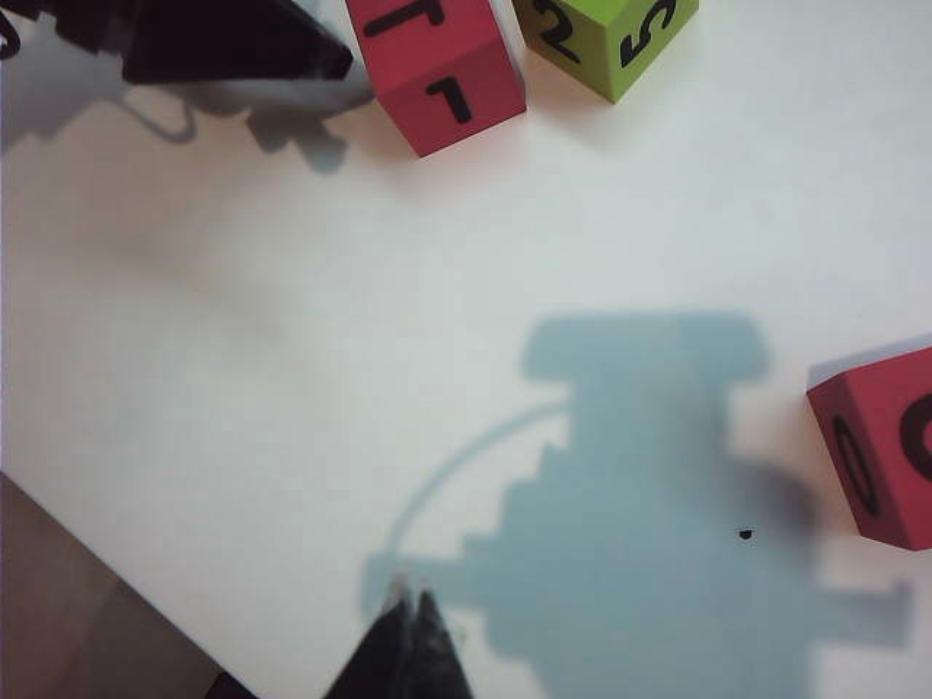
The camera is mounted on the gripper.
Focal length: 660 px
Question: Would sliding the red block at pixel (871, 411) a little rightward in the image bring it nearer to the green block at pixel (603, 42)?
Answer: no

Question: To drag the red block at pixel (871, 411) away from the green block at pixel (603, 42), should I pull it rightward in the picture?
Answer: yes

